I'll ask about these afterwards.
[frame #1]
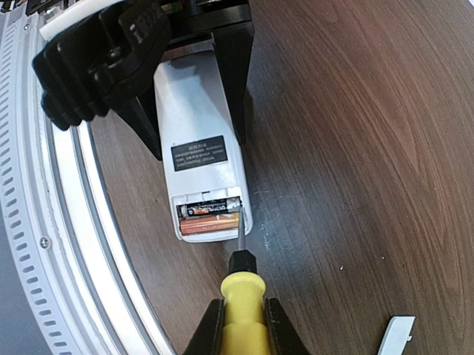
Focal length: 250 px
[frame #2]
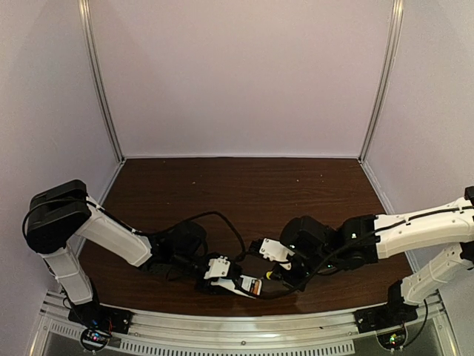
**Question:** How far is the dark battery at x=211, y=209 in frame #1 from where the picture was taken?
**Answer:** 16.1 cm

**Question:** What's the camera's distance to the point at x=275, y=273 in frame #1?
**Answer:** 18.3 cm

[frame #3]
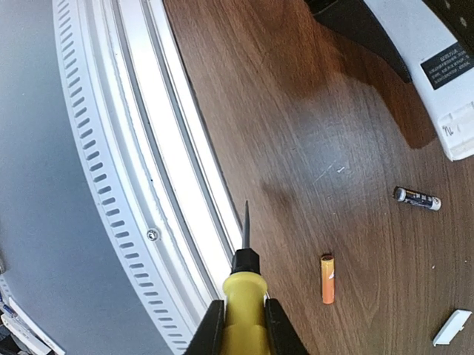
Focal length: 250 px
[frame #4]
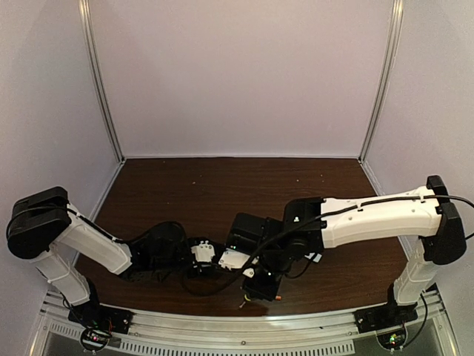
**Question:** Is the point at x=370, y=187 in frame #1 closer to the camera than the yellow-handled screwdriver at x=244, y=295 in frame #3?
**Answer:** no

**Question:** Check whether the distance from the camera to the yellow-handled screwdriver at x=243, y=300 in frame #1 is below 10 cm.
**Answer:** yes

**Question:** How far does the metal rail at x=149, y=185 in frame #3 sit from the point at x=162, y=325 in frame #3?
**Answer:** 15.3 cm

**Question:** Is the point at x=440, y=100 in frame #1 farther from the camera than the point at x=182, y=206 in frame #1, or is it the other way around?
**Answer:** the point at x=440, y=100 in frame #1

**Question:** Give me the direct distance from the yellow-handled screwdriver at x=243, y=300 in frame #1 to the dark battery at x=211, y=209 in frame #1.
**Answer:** 8.1 cm

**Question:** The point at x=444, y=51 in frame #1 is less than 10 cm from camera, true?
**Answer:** no

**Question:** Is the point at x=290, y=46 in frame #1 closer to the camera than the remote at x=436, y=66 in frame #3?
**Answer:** no

